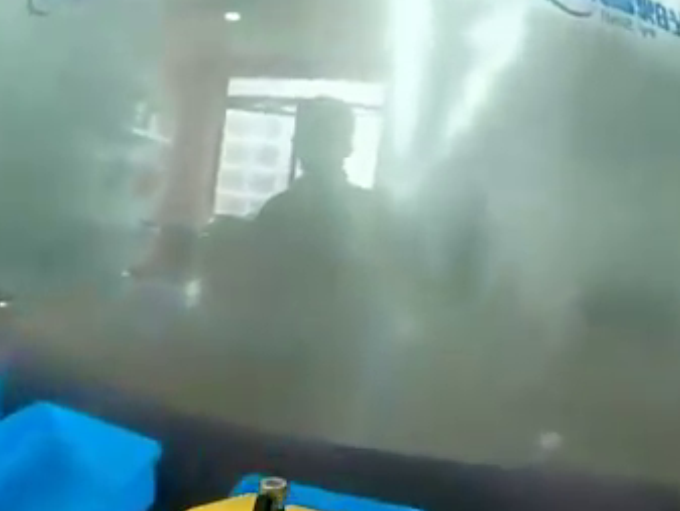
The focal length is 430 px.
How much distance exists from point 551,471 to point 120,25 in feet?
2.251

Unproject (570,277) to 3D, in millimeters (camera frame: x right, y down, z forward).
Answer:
(223, 16, 371)

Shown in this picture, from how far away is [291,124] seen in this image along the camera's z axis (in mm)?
389

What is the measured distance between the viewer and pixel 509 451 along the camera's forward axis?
0.392m

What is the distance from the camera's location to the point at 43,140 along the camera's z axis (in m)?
0.428

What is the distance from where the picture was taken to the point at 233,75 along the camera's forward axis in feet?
1.284

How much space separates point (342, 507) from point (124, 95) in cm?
44.9

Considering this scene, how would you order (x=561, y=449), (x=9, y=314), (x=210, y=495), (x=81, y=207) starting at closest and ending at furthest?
(x=210, y=495) → (x=561, y=449) → (x=81, y=207) → (x=9, y=314)

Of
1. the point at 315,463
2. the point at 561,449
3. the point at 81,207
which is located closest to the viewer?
the point at 315,463

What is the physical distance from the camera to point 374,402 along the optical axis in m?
0.404

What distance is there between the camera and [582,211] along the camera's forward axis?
36.3 cm

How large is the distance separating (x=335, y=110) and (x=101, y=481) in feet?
1.218

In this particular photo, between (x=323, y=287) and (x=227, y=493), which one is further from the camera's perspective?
(x=323, y=287)

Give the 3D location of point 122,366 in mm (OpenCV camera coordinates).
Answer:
(-252, 127, 439)

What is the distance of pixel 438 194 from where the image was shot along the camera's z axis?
0.379 m

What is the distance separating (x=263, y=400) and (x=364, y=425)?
0.107 meters

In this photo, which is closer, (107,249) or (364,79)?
(364,79)

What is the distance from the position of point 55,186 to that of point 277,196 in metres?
0.286

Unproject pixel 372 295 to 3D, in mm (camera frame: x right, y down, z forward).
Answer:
(30, 37, 395)

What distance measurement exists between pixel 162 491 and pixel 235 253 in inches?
9.11

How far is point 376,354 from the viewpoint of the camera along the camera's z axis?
0.399 m

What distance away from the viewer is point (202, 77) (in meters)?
0.395

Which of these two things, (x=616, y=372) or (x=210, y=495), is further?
(x=616, y=372)
